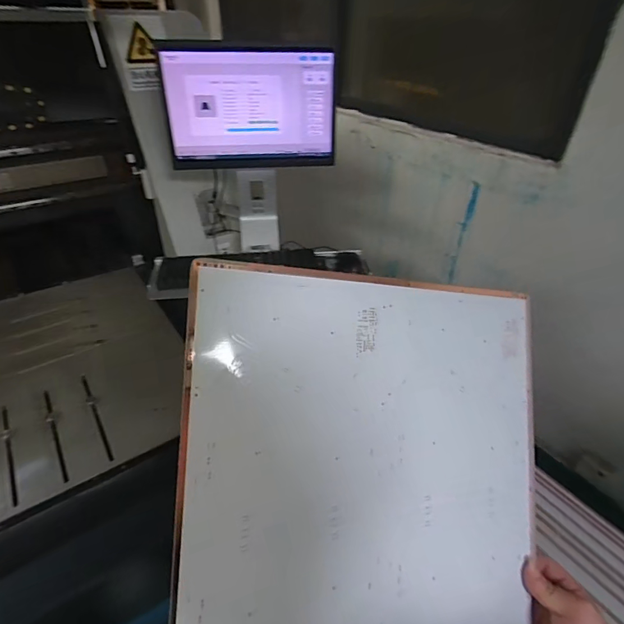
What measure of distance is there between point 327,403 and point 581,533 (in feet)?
1.83

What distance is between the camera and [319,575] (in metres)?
0.33

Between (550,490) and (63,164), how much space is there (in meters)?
1.69

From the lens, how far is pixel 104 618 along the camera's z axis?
2.121 ft

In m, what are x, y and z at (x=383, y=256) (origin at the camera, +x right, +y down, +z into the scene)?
(0.343, -0.267, 1.951)

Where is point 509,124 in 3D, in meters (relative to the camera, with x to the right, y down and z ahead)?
(0.679, -0.645, 1.399)

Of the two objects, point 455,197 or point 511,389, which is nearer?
point 511,389

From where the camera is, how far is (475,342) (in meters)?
0.41

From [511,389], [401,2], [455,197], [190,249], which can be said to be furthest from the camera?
[401,2]

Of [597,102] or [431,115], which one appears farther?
[431,115]

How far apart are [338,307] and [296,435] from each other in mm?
115

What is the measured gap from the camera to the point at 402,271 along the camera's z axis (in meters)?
1.88

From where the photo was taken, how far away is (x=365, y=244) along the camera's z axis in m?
2.03

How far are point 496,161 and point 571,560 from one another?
1.16 meters

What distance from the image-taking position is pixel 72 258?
1.57 meters

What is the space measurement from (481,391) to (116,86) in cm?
128.8

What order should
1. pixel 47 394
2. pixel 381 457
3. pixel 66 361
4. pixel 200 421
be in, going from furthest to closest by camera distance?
pixel 66 361, pixel 47 394, pixel 381 457, pixel 200 421

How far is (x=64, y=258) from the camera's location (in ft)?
5.11

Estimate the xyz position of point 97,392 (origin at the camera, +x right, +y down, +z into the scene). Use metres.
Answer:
(-0.478, 0.180, 0.910)

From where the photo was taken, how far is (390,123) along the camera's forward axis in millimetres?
1711

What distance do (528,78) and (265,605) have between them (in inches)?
61.12

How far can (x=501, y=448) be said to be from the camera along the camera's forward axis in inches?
16.17

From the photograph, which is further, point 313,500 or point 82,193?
point 82,193
